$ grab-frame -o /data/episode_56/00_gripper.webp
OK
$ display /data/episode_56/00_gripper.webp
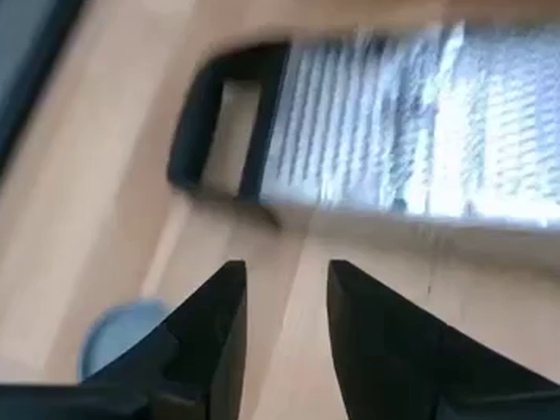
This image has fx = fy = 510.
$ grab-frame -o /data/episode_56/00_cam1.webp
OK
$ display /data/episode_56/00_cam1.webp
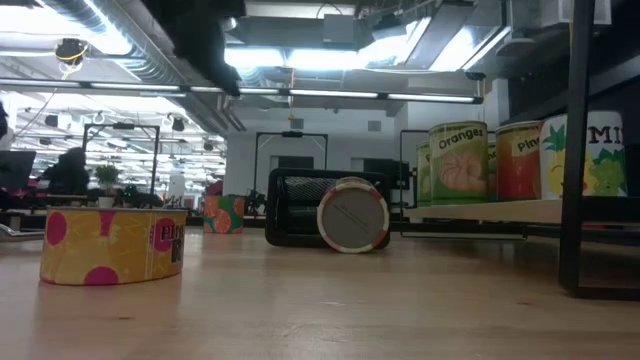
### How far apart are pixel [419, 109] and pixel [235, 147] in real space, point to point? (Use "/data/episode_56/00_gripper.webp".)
Roughly 134 mm

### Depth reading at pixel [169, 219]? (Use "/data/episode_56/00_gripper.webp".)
Roughly 341 mm

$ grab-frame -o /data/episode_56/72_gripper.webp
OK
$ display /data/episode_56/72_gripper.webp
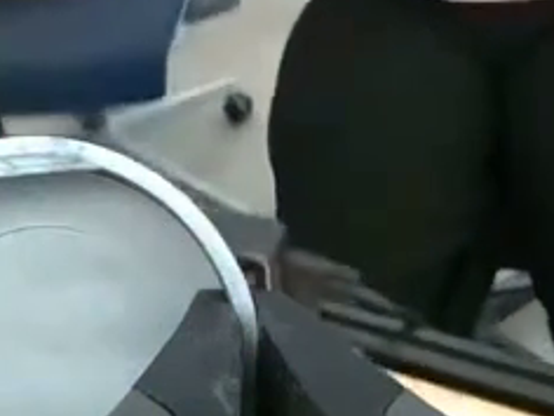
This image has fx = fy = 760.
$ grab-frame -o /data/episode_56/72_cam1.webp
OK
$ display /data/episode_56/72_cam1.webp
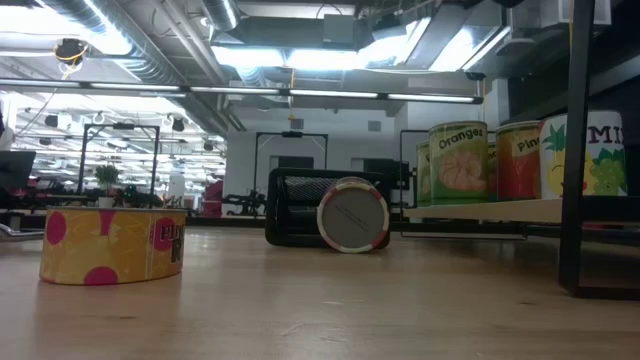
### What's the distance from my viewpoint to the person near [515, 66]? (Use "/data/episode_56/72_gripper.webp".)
Roughly 693 mm

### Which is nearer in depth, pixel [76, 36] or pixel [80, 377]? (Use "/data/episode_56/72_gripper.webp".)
Pixel [80, 377]

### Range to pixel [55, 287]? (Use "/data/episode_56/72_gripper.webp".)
Roughly 111 mm

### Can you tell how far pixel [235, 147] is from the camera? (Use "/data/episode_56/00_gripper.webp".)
Roughly 350 mm

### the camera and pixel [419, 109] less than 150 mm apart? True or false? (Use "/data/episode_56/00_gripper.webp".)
False

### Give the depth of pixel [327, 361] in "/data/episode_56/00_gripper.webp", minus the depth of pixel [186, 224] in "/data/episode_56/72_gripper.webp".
183 mm

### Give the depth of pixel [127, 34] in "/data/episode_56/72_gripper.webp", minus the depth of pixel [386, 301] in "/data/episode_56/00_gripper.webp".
1020 mm

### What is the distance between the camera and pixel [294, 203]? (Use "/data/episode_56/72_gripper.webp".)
Roughly 730 mm

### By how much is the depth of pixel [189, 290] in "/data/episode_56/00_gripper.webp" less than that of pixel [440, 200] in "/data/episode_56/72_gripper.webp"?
353 mm

